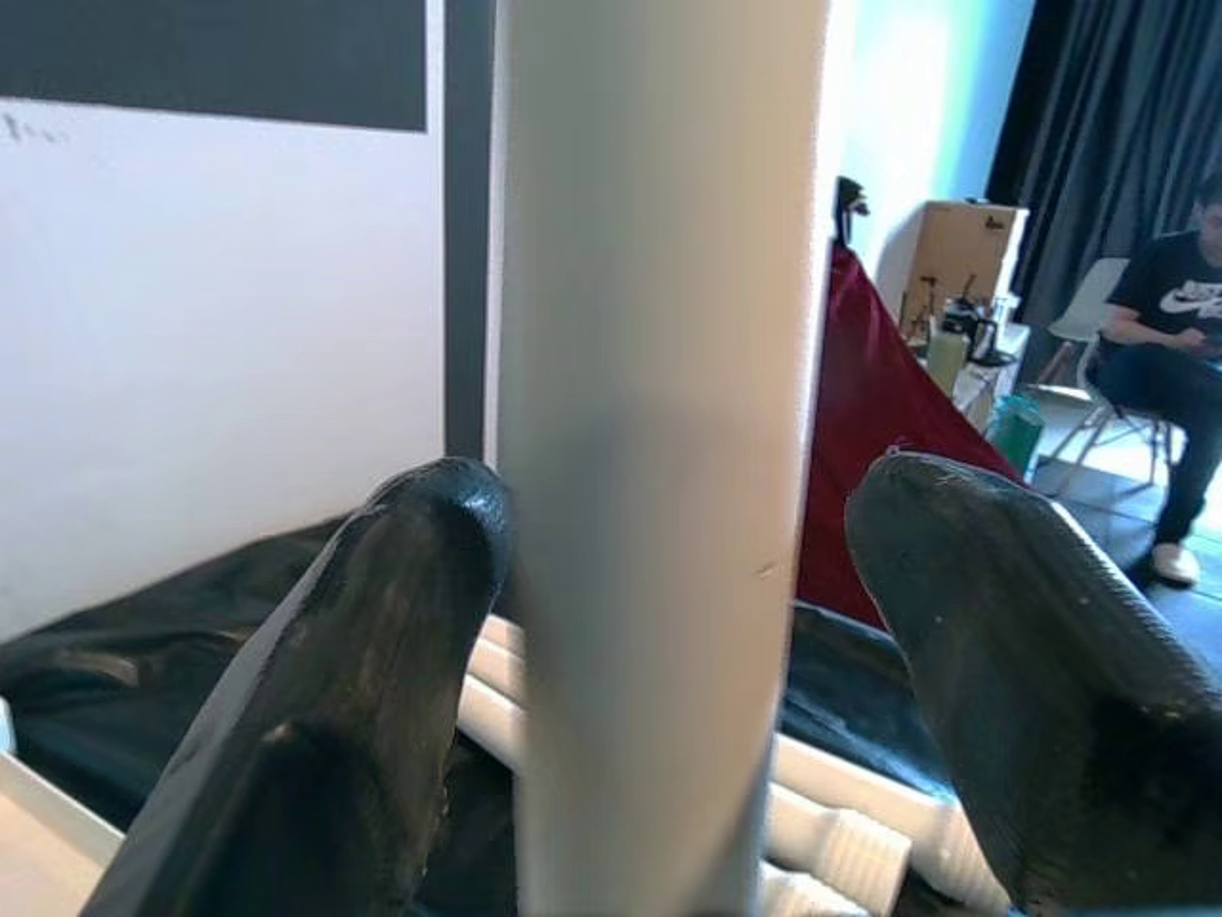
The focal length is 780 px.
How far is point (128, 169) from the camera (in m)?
0.574
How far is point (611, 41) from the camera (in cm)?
7.8
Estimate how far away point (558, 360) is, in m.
0.088
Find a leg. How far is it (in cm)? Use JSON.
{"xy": [650, 480], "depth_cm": 8.8}
